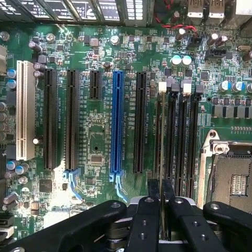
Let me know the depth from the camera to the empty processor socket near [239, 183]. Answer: About 18 cm from the camera.
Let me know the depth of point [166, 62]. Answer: About 18 cm from the camera.
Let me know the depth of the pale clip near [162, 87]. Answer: About 17 cm from the camera.
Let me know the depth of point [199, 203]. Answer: About 19 cm from the camera.
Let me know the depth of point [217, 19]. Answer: About 17 cm from the camera.
